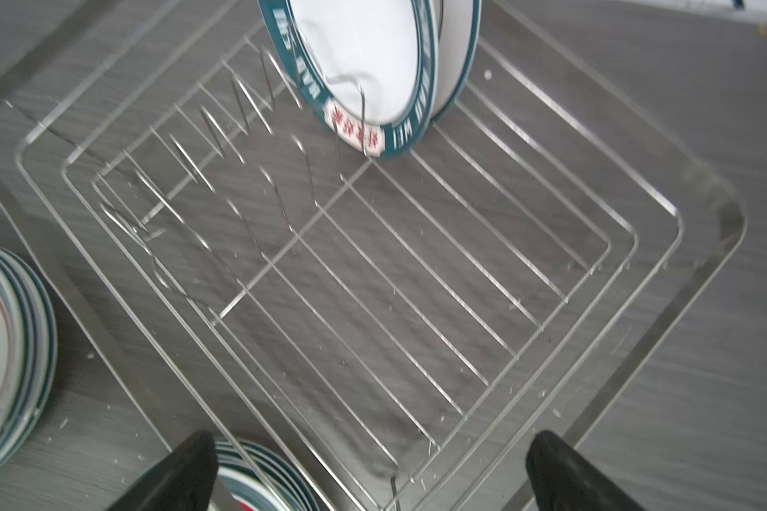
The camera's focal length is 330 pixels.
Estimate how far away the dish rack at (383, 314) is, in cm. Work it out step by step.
Real size ≈ 65.4 cm
Edges: (50, 35), (612, 401)
Size in pixels = √((612 - 50)² + (401 - 35)²) = 671 px
Distance from the camera = focal length × real size / size in pixels = 330 × 65.4 / 671 = 32.2 cm
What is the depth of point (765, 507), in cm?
25.8
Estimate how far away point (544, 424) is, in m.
0.274
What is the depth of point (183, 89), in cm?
33.8
